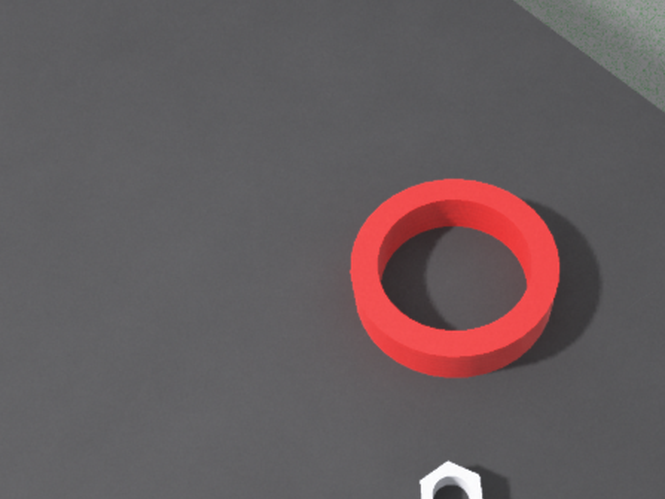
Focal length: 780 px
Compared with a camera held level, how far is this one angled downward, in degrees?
56 deg
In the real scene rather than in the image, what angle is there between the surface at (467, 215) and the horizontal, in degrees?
90 deg
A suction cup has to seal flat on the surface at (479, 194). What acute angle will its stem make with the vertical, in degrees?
1 deg
